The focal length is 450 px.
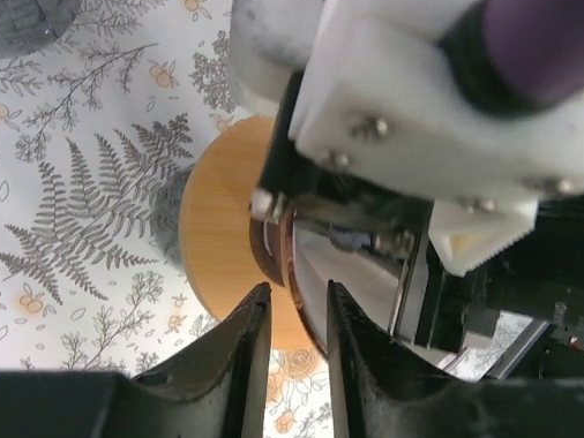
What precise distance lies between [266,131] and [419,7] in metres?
0.164

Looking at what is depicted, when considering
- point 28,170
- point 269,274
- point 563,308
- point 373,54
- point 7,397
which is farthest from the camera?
point 28,170

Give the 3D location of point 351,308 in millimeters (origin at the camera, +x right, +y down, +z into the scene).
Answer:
(16, 23, 118)

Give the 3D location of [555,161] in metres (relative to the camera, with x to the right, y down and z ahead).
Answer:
(0.032, -0.007, 0.055)

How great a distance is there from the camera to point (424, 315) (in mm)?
107

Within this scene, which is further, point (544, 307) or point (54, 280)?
point (54, 280)

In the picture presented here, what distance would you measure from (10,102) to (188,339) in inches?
7.91

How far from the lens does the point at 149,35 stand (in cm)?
32.4

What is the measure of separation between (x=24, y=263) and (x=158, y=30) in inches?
7.23

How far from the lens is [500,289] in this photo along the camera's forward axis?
0.407 ft

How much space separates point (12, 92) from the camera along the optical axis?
11.30 inches

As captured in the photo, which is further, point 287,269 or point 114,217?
point 114,217

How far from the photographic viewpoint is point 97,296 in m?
0.315

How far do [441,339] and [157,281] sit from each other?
0.262 m

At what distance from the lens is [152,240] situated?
331mm

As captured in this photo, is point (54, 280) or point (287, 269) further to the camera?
point (54, 280)

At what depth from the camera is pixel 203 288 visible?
7.87 inches

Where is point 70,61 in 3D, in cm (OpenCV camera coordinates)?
(-14.5, -10.3, 30.2)

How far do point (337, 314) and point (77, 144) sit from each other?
0.845 ft

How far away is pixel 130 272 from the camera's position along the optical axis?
324mm

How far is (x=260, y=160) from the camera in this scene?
0.699 feet

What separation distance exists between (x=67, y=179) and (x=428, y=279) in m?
0.269

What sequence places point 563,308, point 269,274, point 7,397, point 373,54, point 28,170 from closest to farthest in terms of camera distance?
1. point 7,397
2. point 373,54
3. point 563,308
4. point 269,274
5. point 28,170
